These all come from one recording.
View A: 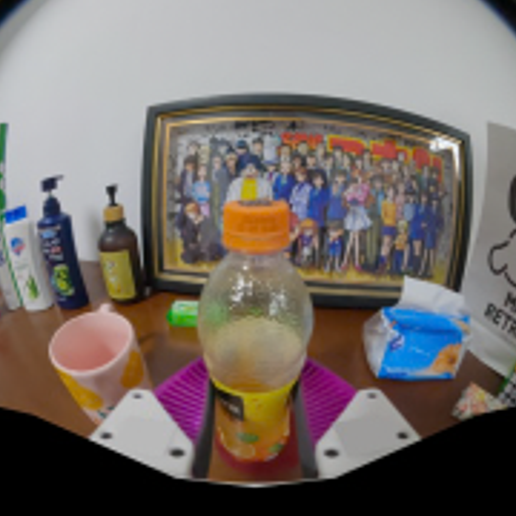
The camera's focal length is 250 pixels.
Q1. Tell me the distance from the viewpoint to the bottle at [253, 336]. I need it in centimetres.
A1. 8.6 cm

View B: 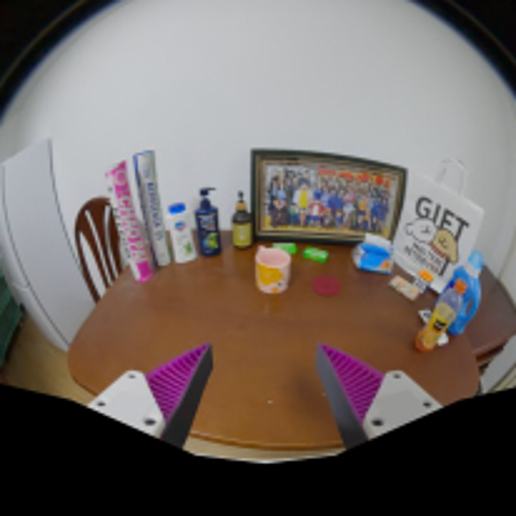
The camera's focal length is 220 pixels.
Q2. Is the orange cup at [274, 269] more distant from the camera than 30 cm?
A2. yes

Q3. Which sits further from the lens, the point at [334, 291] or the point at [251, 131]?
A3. the point at [251, 131]

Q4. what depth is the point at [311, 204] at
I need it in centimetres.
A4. 78.7 cm

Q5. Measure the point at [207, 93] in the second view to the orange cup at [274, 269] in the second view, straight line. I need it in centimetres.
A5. 72.5 cm

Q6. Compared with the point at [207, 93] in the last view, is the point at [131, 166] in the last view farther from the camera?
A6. yes

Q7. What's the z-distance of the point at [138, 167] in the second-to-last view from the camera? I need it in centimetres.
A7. 47.8 cm

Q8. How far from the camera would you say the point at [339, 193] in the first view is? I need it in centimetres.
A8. 38.1 cm

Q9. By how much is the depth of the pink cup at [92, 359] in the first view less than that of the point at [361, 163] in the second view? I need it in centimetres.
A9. 47.1 cm

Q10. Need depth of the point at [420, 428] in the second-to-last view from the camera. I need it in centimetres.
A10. 17.4 cm

